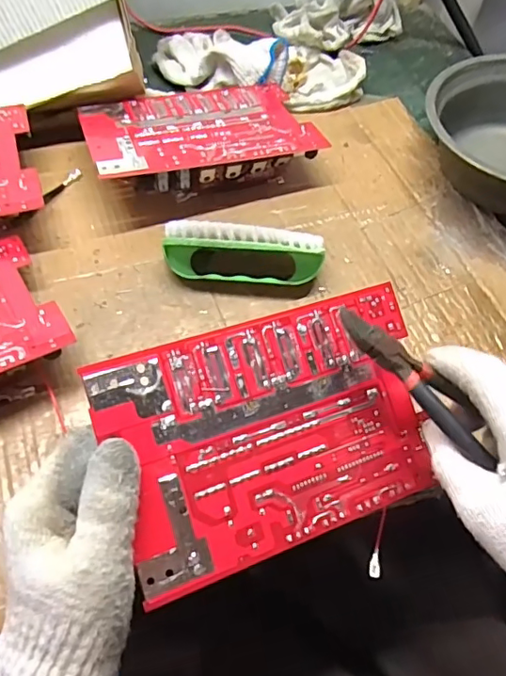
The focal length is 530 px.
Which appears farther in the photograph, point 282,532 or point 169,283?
point 169,283

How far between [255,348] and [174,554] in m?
0.119

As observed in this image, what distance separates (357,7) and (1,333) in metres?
0.519

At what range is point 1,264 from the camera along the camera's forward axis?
0.390m

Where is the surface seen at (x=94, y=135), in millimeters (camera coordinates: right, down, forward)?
(-134, -171, 446)

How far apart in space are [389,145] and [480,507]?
0.379 metres

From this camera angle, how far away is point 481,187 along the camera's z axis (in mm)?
478

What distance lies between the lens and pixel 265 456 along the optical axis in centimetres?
29.9

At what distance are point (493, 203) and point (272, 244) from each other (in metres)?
0.221

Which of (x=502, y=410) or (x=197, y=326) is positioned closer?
(x=502, y=410)

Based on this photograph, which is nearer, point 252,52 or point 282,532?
point 282,532

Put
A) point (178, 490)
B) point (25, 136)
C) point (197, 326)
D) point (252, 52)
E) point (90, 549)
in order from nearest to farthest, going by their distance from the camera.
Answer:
point (90, 549)
point (178, 490)
point (197, 326)
point (25, 136)
point (252, 52)

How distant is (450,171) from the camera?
49.4cm

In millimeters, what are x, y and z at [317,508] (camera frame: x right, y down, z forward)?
(37, 98, 303)

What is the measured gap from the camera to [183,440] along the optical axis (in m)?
0.287

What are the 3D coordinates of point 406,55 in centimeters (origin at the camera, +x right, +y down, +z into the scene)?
(17.6, -32.3, 60.4)

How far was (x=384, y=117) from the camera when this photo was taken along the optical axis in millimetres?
538

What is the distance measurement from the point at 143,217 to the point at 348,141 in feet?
0.715

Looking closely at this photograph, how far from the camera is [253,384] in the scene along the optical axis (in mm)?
304

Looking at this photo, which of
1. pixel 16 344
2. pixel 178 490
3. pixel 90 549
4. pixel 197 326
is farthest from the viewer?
pixel 197 326

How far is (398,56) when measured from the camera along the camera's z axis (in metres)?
0.601

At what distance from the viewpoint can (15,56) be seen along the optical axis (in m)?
0.481

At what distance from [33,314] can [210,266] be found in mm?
136
